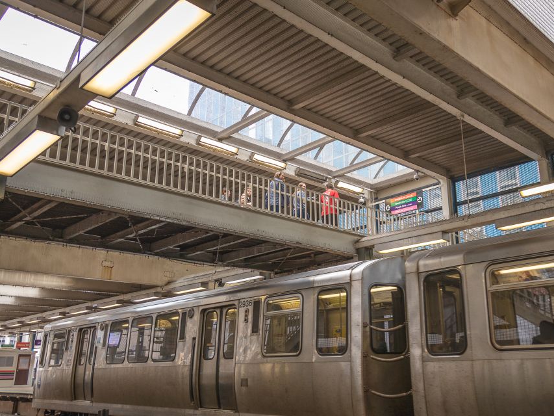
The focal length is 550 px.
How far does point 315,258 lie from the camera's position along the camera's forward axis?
56.5 ft

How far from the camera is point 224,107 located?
20.1 metres

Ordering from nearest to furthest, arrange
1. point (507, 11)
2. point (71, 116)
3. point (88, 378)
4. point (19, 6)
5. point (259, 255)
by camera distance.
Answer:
1. point (71, 116)
2. point (507, 11)
3. point (19, 6)
4. point (88, 378)
5. point (259, 255)

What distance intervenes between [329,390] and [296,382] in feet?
2.29

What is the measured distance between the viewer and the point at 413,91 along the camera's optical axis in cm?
1409

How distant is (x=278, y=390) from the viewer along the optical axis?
873 centimetres

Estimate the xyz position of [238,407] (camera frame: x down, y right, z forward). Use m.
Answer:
(3.40, -0.66, 9.40)

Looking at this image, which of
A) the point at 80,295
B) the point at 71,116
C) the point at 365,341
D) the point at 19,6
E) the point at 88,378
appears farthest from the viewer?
the point at 80,295

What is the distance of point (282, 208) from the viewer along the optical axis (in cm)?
1820

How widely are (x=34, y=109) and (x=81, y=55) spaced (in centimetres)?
1010

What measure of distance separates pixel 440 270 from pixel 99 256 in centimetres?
1530

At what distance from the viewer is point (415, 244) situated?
1513 centimetres

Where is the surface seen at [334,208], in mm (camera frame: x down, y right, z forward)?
(10, 1692, 16229)

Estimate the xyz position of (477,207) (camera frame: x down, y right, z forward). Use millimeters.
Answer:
(-12, 7638, 20820)

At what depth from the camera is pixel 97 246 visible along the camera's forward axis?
557 inches

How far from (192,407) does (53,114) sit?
20.4ft

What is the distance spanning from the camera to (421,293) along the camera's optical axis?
24.1 ft

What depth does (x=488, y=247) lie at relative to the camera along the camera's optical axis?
681 cm

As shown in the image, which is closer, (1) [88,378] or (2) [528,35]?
(2) [528,35]

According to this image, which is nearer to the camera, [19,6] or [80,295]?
[19,6]

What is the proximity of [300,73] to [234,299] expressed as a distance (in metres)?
6.68

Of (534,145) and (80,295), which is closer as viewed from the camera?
(534,145)

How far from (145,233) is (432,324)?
879 centimetres
